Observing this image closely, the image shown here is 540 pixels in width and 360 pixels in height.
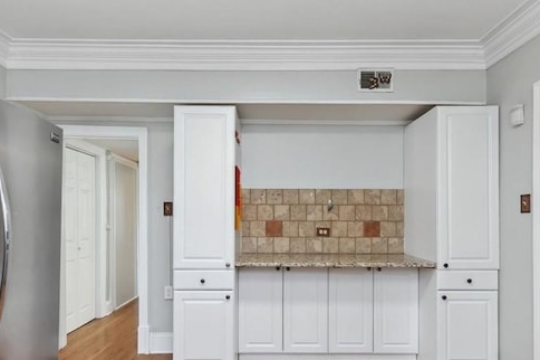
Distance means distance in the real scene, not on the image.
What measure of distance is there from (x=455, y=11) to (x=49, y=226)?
8.91ft

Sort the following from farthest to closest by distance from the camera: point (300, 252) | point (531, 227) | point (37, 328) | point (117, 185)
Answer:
point (117, 185) → point (300, 252) → point (531, 227) → point (37, 328)

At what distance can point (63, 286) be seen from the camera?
12.7 ft

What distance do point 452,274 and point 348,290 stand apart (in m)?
0.81

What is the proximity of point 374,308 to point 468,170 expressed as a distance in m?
1.31

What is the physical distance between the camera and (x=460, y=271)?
9.83 ft

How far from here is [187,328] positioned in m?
2.99

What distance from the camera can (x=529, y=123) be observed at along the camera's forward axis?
2688 mm

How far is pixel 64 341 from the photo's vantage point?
3.83 meters

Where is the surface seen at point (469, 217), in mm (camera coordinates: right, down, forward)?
(1466, 277, 3014)

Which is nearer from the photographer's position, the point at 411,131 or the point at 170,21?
the point at 170,21

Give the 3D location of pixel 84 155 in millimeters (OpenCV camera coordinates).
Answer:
(-2160, -273, 4845)

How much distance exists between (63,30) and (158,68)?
2.25 feet

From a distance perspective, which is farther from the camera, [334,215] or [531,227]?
[334,215]

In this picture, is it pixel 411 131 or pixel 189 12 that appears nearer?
pixel 189 12

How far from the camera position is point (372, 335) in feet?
10.9

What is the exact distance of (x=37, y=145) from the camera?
2.04 meters

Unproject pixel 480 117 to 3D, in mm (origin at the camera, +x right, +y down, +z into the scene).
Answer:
(1551, -453, 3060)

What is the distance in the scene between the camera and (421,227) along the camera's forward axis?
3331 millimetres

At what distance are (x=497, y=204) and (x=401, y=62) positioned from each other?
128 cm

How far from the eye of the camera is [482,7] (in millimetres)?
2620

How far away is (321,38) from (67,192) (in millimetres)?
3052

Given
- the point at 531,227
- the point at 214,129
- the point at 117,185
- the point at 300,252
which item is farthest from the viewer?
the point at 117,185
